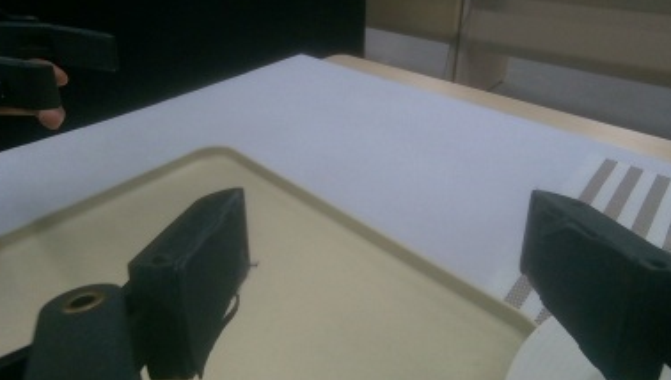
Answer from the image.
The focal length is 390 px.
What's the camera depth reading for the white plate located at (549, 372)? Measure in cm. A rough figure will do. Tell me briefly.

Approximately 19 cm.

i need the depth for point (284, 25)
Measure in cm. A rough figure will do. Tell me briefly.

Looks like 119 cm.

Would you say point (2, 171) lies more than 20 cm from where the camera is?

Yes

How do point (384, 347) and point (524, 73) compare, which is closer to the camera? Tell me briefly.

Point (384, 347), it seems.

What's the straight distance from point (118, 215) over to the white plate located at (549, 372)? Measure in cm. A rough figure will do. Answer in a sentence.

They're about 35 cm apart.

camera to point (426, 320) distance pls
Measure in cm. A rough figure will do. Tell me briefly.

Roughly 25 cm from the viewpoint.

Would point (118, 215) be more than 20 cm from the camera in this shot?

Yes

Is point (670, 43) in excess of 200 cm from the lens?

No

